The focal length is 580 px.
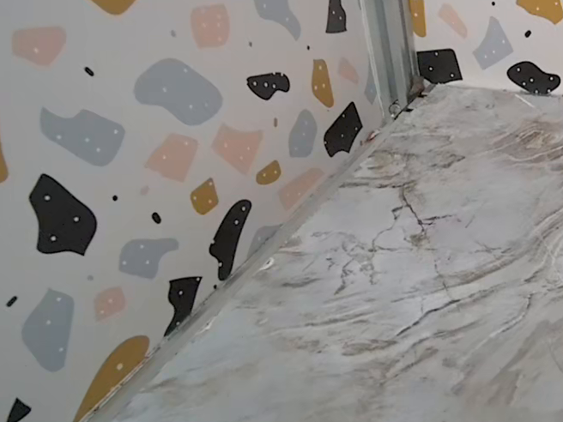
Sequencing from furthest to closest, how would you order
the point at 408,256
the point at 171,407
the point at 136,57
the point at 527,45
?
1. the point at 527,45
2. the point at 136,57
3. the point at 408,256
4. the point at 171,407

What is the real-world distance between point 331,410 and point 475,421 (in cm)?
6.6

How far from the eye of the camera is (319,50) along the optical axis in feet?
1.62

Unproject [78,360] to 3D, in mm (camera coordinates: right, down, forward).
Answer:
(-106, 80, 376)

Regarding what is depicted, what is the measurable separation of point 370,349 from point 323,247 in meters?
0.09

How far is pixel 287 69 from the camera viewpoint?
1.546ft

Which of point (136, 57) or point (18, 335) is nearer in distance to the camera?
point (18, 335)

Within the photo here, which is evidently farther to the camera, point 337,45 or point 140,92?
point 337,45

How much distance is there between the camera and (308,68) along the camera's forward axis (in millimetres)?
487

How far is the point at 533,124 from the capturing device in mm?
417

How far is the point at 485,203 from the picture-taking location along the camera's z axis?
353 mm

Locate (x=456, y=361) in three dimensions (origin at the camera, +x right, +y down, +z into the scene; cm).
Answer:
(8.2, 6.7, 26.1)

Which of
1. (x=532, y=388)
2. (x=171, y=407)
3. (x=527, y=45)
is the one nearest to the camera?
(x=532, y=388)

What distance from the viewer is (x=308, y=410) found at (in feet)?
0.88

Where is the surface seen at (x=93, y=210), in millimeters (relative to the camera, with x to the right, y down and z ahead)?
(-96, 1, 373)

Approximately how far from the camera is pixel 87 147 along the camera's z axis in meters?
0.37

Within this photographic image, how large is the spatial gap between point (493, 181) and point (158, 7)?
22.7cm

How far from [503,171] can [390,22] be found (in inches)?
8.21

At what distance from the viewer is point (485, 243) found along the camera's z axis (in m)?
0.32

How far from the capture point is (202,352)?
321 mm

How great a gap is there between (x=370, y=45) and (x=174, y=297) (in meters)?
0.28

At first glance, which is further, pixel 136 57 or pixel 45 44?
pixel 136 57

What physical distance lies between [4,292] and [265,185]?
7.19 inches
